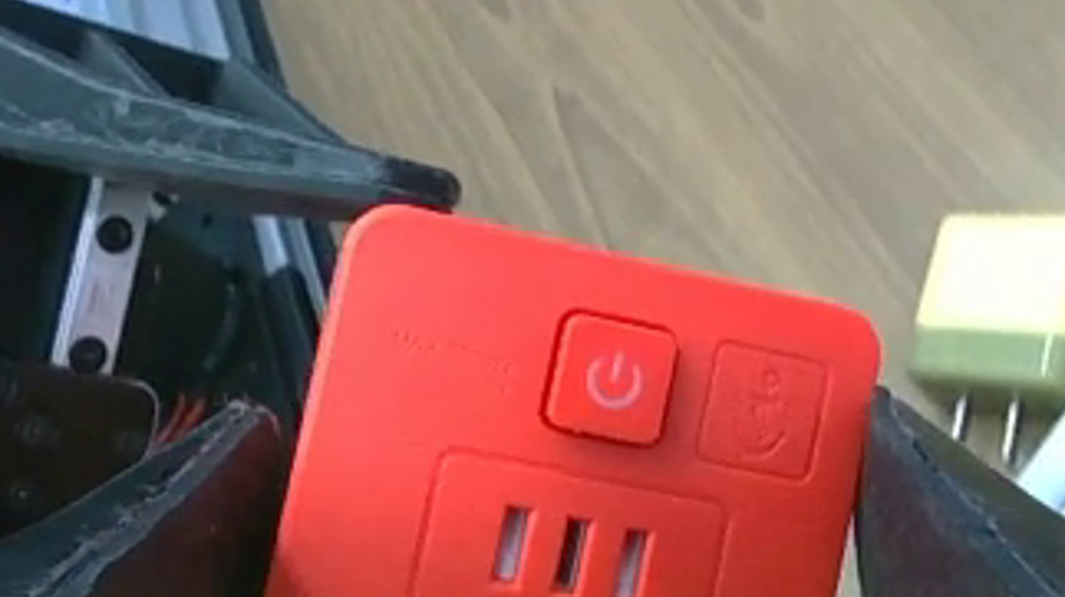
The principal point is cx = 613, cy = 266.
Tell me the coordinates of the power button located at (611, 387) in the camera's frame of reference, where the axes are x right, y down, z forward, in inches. (0.0, 0.5, 5.4)
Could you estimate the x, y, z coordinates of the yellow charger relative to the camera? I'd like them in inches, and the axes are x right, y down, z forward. (3.9, 0.2, 12.6)
